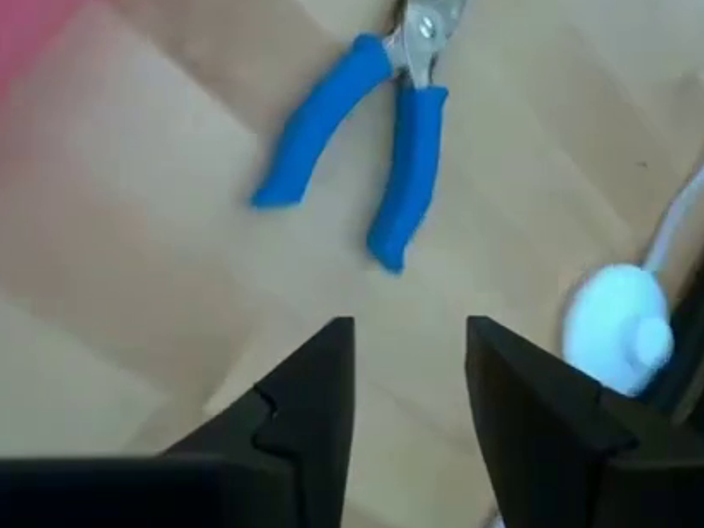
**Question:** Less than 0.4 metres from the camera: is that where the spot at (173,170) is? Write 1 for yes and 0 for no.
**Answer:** 1

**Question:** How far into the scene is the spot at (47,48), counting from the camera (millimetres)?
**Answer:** ~171 millimetres

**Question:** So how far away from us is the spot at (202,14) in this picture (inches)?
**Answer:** ~7.4 inches

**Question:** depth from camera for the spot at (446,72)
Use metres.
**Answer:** ~0.232 metres

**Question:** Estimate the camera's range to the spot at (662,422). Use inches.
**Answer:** ~2.6 inches

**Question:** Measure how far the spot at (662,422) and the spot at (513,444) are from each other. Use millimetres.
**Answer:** ~22 millimetres

